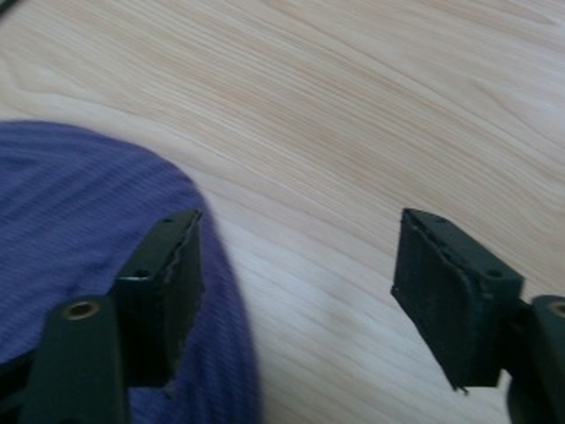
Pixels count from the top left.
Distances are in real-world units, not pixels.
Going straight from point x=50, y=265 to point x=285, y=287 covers 91 mm.
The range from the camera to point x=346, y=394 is 136 mm.
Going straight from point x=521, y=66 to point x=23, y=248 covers 240 mm.
